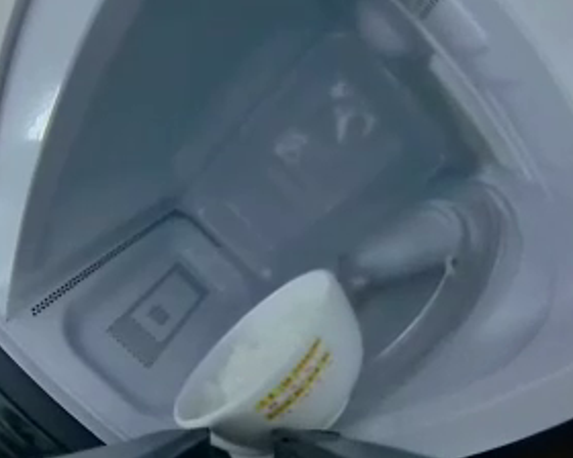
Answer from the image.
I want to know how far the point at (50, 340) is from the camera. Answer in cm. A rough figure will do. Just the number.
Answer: 17
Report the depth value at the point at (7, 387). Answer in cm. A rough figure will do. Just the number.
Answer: 14
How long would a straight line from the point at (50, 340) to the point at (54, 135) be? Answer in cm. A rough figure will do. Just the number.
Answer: 16
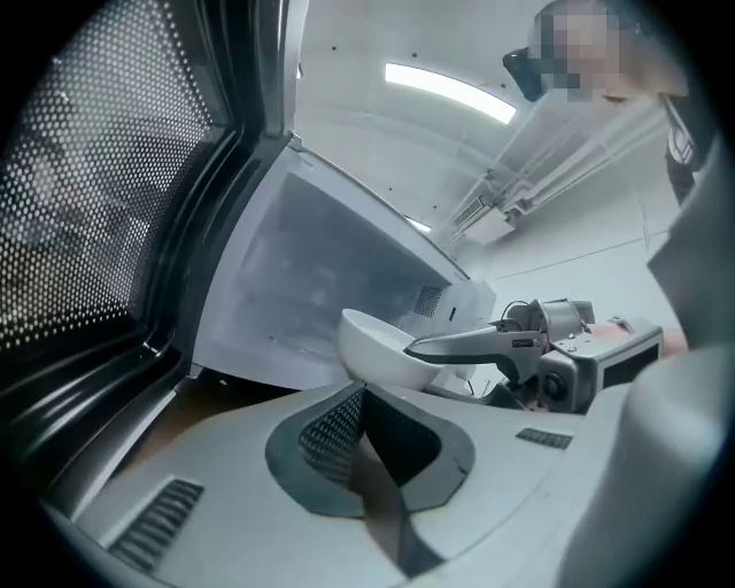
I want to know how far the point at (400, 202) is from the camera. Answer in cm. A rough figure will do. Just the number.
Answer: 364
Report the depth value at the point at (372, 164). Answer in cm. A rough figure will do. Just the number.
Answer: 287
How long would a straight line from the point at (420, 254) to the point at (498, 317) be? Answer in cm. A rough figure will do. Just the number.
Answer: 267
